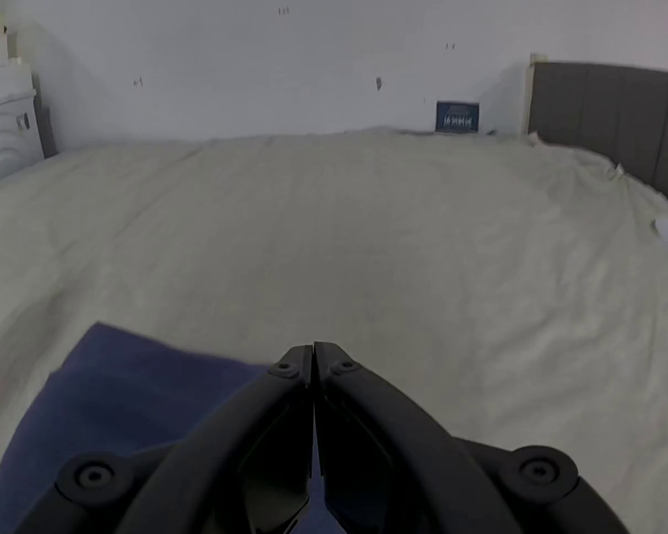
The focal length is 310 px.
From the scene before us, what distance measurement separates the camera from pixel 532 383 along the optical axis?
0.21 metres

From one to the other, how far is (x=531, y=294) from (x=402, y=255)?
0.15m

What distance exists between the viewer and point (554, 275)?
314mm

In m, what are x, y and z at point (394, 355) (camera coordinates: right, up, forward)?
(0.049, -0.073, 0.250)

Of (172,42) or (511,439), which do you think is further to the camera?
(172,42)

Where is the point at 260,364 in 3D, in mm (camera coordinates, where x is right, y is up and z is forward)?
(-57, -79, 241)

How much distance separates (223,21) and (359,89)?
58.0 cm

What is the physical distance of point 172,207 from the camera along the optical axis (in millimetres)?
471

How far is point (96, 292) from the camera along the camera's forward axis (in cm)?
29.4

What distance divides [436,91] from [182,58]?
990 millimetres

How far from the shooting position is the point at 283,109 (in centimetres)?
104.1

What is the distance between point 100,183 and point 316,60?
821 mm

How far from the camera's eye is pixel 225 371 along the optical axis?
0.23 m

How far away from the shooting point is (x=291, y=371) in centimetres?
9.1

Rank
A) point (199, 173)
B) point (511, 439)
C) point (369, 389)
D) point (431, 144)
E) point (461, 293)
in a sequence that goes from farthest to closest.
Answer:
point (431, 144), point (199, 173), point (461, 293), point (511, 439), point (369, 389)

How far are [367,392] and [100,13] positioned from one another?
1.63 metres

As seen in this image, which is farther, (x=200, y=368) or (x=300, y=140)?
(x=300, y=140)

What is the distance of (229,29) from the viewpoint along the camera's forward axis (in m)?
0.86

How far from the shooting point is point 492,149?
0.74 metres

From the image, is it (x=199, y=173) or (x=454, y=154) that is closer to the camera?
(x=199, y=173)

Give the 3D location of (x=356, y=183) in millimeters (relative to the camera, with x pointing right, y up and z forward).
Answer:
(41, 148, 544)

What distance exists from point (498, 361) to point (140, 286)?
1.191 ft

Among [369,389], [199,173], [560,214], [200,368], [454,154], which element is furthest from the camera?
[454,154]
